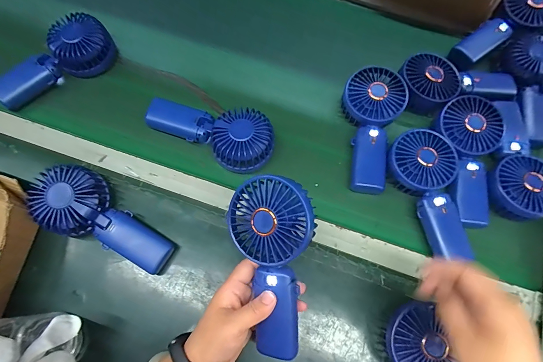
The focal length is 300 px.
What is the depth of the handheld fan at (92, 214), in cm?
36.8
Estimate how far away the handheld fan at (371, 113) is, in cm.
42.9
